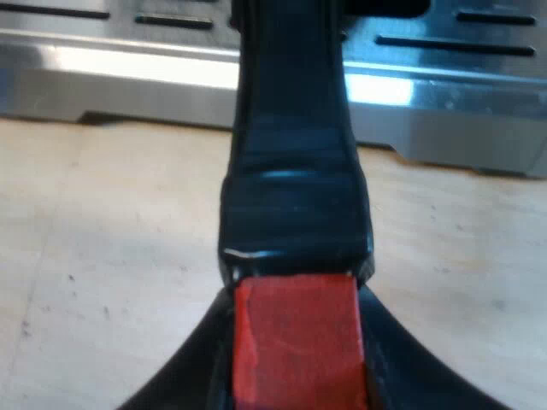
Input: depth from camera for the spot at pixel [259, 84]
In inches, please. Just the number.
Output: 4.4
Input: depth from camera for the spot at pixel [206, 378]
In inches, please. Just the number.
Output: 2.9
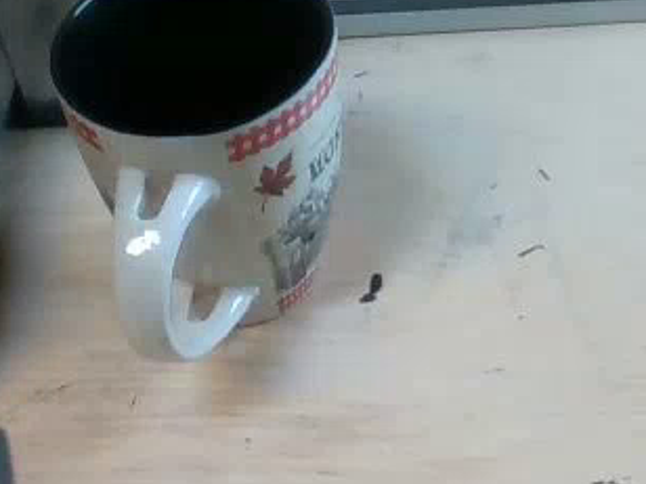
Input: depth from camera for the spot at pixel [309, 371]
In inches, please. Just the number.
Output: 16.2
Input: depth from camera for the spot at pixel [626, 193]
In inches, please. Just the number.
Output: 17.7
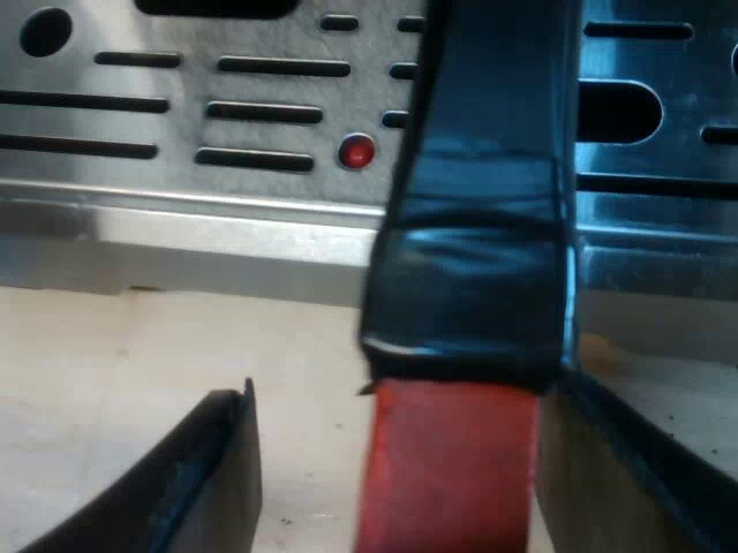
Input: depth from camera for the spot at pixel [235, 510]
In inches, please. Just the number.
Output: 4.3
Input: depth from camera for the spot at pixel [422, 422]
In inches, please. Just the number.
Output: 3.4
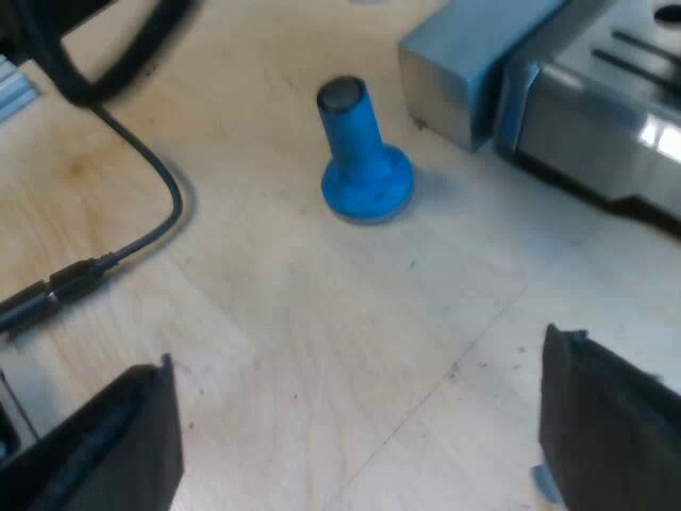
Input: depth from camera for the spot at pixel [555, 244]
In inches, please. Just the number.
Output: 12.8
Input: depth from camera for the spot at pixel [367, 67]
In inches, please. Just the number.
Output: 16.8
